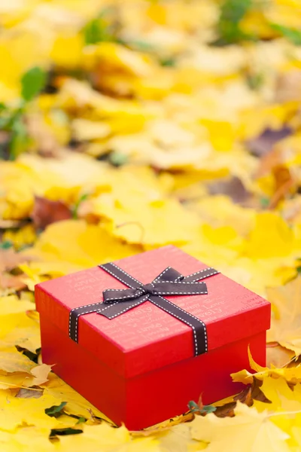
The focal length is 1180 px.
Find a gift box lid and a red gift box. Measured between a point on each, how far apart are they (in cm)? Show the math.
Gift box lid: at (148, 320), depth ≈ 103.4 cm
Red gift box: at (150, 338), depth ≈ 100.4 cm
Gap in the image plane ≈ 1.3 cm
Depth gap = 103.4 - 100.4 = 3.0 cm
Total distance = √(gap in the image plane² + depth gap²) = √(1.3² + 3.0²) = 3.3 cm
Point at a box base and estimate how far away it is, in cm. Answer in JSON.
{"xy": [150, 385], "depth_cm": 101.8}
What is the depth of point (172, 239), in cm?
130.0
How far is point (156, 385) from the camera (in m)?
1.022
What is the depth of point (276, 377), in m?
1.059
